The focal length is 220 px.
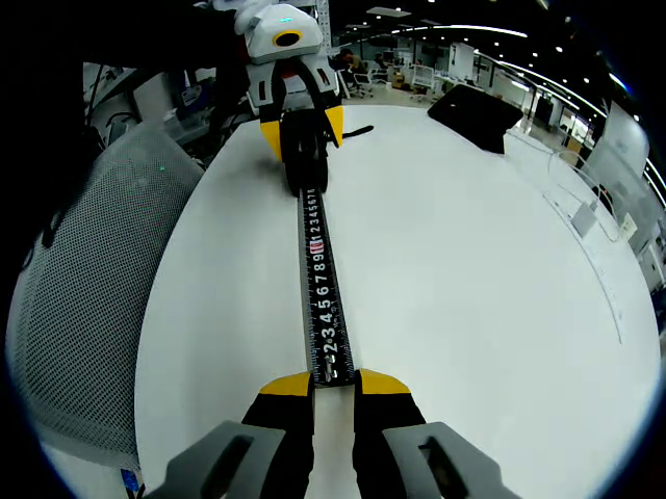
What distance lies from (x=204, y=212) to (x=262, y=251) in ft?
0.398

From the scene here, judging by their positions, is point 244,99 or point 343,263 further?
point 244,99

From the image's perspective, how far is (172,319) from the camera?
15.1cm

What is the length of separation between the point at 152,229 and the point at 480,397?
0.384 metres

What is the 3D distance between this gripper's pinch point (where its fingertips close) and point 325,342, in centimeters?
1.8

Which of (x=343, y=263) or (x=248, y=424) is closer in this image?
(x=248, y=424)

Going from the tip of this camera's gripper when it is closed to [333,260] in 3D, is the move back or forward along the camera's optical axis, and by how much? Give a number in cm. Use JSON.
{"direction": "forward", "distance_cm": 4.2}

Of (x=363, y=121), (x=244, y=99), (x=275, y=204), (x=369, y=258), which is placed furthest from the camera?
(x=244, y=99)

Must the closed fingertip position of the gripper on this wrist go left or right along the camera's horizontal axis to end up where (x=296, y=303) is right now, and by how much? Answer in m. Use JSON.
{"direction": "left", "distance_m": 0.033}

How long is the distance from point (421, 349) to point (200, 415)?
16.4 cm

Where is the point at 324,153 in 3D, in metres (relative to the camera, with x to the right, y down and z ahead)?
(-0.012, -0.116, 0.211)

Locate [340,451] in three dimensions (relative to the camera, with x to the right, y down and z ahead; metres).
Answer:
(0.003, 0.111, 0.095)

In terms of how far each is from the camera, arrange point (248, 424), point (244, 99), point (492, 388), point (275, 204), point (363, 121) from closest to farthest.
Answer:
point (248, 424) < point (492, 388) < point (275, 204) < point (363, 121) < point (244, 99)

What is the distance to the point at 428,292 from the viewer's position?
156 millimetres

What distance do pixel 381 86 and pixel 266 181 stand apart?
4790 millimetres

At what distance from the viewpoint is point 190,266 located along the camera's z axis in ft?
0.604

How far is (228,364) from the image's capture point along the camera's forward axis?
13.1 centimetres

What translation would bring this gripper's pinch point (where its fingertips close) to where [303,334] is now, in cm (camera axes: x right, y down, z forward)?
(-2.6, -1.4, 1.8)

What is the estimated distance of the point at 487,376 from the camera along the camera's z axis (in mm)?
113

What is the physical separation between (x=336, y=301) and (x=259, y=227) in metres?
0.118

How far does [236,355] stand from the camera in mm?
135

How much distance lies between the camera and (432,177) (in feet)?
0.806

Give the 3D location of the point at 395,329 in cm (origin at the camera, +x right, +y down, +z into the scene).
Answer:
(4.1, 4.5, 14.2)

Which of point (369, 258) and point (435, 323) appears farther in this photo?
point (369, 258)

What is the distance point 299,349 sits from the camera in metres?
0.137

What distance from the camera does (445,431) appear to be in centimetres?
4.6

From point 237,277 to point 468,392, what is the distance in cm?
19.9
